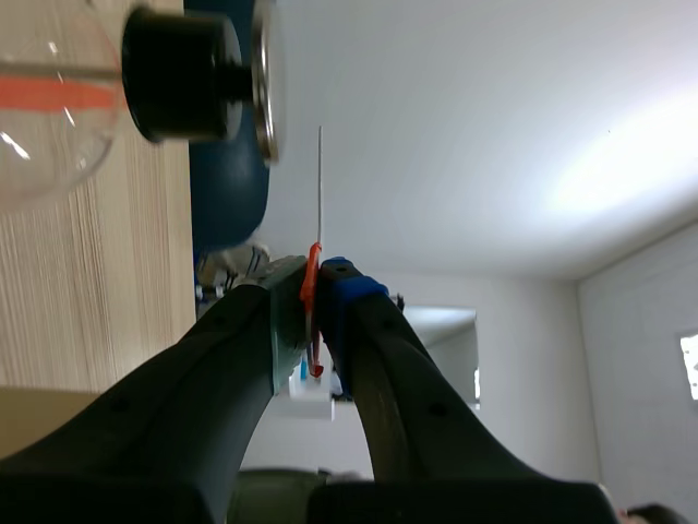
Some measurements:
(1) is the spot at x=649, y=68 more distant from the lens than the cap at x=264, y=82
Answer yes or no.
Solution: yes
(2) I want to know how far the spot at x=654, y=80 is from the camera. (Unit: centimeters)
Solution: 108.8 cm
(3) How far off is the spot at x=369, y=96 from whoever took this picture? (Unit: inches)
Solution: 48.0 in
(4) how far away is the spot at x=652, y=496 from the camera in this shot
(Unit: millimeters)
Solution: 1903 mm
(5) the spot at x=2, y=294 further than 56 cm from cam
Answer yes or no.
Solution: no
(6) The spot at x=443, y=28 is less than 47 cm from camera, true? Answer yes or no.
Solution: no
